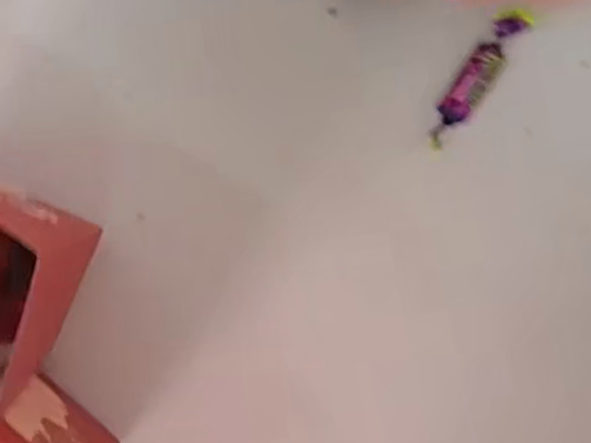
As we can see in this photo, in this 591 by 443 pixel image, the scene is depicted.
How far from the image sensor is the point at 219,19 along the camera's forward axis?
42.8 centimetres

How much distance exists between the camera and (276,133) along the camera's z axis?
0.447 metres

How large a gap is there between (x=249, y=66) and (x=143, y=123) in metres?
0.073

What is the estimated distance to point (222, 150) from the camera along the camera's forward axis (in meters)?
0.440

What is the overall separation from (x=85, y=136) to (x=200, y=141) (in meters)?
0.069

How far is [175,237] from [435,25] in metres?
0.193

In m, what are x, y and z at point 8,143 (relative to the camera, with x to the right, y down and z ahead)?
(-0.158, -0.042, 0.389)

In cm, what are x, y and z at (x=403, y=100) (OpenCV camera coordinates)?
(6.1, -7.2, 44.7)

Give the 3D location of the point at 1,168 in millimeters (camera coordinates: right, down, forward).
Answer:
(-161, -28, 389)

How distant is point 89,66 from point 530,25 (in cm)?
23.8

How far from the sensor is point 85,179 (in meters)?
0.407

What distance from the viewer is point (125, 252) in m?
0.416

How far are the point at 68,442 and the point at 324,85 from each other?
0.798 ft

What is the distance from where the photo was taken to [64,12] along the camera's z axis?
15.44 inches

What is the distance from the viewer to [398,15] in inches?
17.20

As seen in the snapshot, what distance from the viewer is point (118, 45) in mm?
407

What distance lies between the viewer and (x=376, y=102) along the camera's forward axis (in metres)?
0.448
